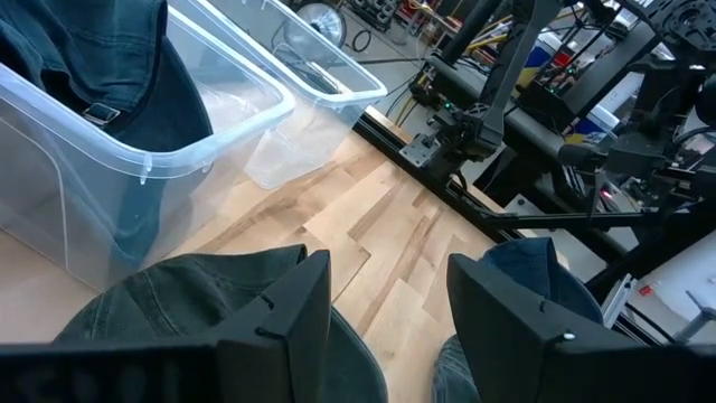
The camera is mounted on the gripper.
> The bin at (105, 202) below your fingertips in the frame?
no
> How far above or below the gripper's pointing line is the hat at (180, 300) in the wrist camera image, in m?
0.110 meters down
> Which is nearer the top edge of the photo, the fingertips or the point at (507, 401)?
the fingertips
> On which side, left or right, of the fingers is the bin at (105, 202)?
left
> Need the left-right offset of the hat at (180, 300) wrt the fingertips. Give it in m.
0.151 meters left
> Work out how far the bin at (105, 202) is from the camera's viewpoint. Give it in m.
0.218 meters
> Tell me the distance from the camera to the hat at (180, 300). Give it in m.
0.280 meters
